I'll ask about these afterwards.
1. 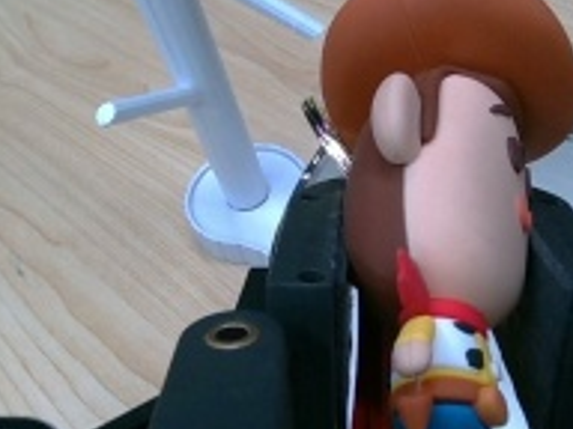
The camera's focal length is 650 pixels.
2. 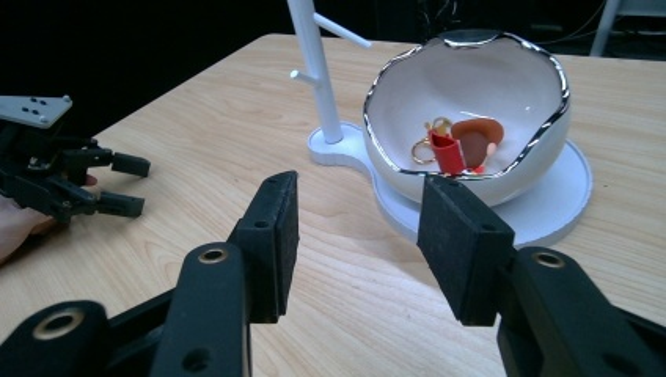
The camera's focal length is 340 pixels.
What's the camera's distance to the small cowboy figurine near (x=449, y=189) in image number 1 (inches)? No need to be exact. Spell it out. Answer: three inches
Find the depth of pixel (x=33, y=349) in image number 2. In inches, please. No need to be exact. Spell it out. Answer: two inches
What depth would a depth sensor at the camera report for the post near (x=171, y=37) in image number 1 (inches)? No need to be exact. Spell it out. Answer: nine inches
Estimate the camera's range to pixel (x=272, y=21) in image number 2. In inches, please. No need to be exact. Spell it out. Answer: forty-three inches
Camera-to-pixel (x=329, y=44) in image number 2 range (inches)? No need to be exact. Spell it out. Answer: twenty-four inches
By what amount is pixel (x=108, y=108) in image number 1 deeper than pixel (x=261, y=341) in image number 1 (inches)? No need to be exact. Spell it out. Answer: five inches
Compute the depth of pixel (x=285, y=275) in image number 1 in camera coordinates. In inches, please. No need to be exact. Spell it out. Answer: three inches
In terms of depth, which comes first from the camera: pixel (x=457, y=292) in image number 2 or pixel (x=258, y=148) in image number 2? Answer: pixel (x=457, y=292) in image number 2
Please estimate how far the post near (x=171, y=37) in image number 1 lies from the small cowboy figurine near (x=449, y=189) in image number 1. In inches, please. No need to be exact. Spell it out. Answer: six inches
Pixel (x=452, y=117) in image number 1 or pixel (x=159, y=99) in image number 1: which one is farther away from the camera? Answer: pixel (x=159, y=99) in image number 1
